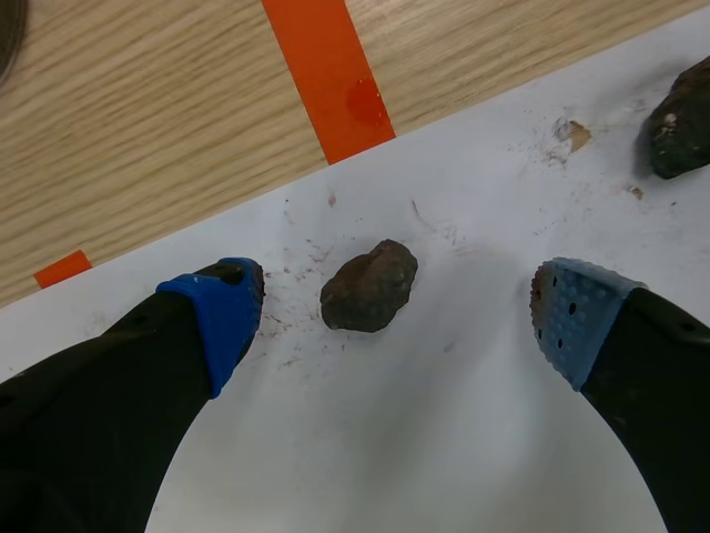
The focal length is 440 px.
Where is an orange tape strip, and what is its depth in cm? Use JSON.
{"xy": [327, 72], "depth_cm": 11.7}
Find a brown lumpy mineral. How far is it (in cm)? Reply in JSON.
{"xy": [368, 287], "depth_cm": 11.0}
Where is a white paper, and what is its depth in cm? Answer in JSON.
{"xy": [444, 445], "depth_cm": 14.2}
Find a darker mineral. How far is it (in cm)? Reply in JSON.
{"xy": [679, 106], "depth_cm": 10.1}
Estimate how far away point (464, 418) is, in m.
0.14
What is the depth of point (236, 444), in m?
0.15
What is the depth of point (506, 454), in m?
0.14
